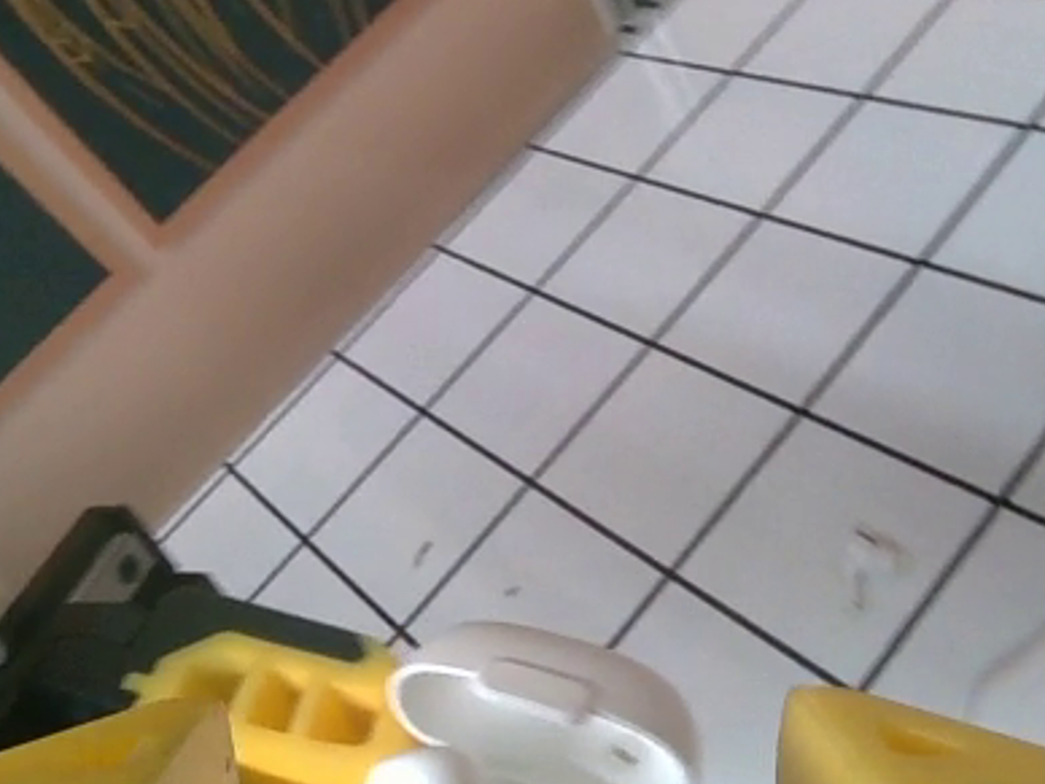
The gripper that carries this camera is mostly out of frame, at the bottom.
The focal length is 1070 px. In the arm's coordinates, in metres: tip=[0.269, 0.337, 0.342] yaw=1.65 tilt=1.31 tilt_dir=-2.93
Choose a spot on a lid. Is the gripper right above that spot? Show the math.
Lid: pixel (550, 709)
Going straight down, the gripper lands: below the image
Gap right in the image ≈ -0.013 m
Gap up in the image ≈ 0.026 m
Image right, in the arm's axes = (cos(yaw), sin(yaw)) = (cos(1.65), sin(1.65)) = (-0.079, 0.997)
Image up, in the arm's axes = (-sin(yaw), cos(yaw)) = (-0.997, -0.079)
Move = gap right × image right + gap up × image up = -0.013 × (-0.079, 0.997) + 0.026 × (-0.997, -0.079) = (-0.025, -0.015) m
Goal = tip + move = (0.269, 0.337) + (-0.025, -0.015) = (0.244, 0.322) m
Distance to move = √((-0.025)² + (-0.015)²) = 0.029 m
Lined up (within 0.02 m)? 0.029 ≥ 0.02, so no
